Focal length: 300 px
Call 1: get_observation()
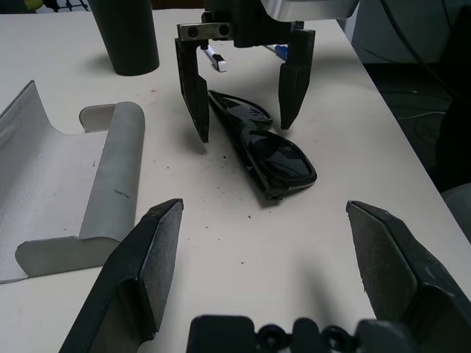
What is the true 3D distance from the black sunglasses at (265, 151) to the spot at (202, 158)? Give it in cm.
5.4 centimetres.
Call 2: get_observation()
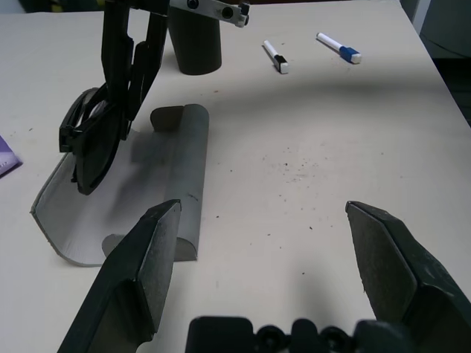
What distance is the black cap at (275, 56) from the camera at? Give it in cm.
37.6 centimetres.
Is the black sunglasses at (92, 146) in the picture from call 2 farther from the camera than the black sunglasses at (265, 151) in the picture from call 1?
No.
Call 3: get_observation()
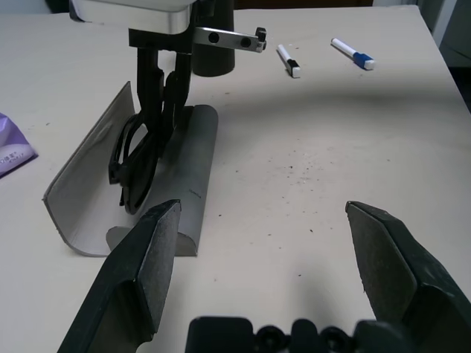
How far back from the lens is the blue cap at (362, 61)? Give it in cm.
36.3 centimetres.
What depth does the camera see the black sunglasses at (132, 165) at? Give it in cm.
16.9 centimetres.
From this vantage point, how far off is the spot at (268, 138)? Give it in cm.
27.2 centimetres.
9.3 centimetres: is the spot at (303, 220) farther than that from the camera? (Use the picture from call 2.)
Yes.
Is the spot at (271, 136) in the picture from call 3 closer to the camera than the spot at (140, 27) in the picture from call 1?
Yes.
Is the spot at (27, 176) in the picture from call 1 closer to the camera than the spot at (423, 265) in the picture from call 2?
No.
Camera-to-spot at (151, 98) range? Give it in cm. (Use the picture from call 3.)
18.8 centimetres.
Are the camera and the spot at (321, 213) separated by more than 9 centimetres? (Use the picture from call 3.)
Yes.
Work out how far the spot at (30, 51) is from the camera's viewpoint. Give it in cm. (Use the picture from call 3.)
56.0 centimetres.
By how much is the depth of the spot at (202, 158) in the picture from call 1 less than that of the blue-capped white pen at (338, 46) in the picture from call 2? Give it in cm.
15.6 centimetres.
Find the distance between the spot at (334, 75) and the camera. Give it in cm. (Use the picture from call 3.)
36.2 centimetres.
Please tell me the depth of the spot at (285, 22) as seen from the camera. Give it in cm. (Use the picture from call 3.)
54.9 centimetres.
